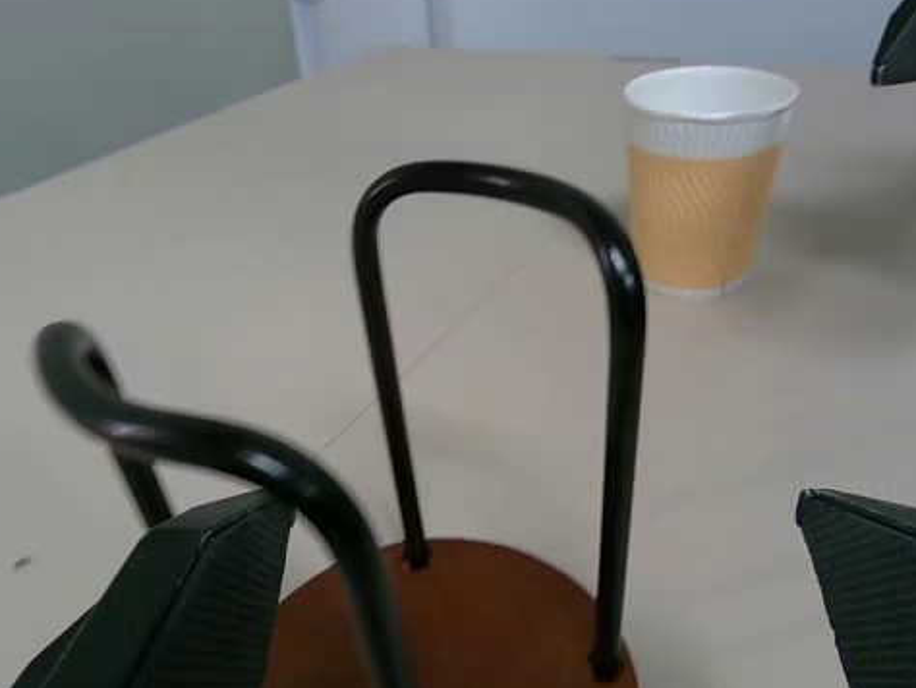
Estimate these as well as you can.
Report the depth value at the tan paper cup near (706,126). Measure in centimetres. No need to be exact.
~30 cm.
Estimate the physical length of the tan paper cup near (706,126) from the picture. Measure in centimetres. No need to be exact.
~10 cm.
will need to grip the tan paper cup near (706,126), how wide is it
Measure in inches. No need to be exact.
~2 in.
